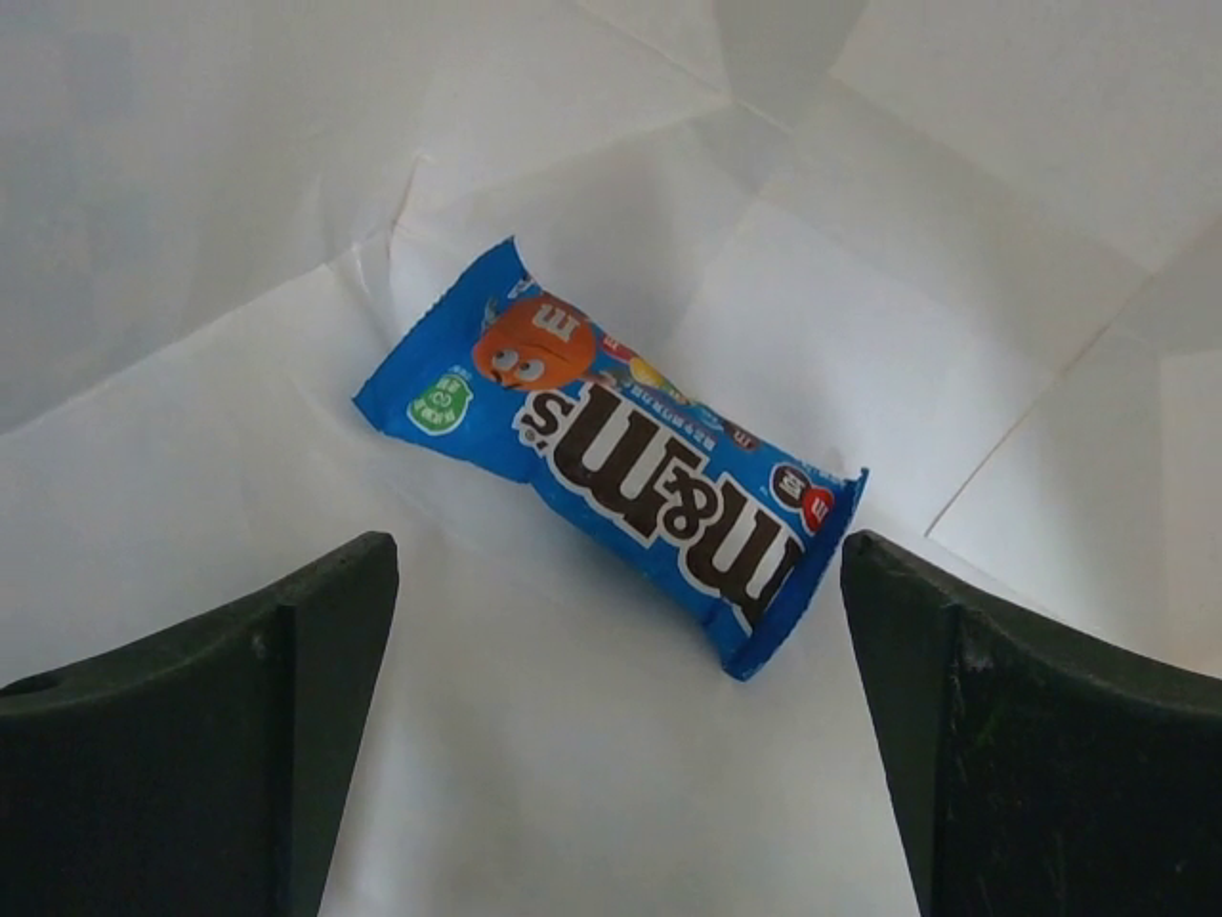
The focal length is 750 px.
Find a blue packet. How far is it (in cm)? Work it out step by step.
Pixel: (503, 381)
Endpoints: (427, 315), (816, 585)
Size in pixels = √((816 − 427)² + (585 − 315)²) = 474 px
Actual size ≈ 13.0 cm
Depth = focal length × actual size / size in pixels = 750 × 13.0 / 474 = 20.6 cm
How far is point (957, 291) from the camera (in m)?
0.26
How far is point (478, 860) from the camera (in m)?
0.17
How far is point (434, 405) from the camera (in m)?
0.20
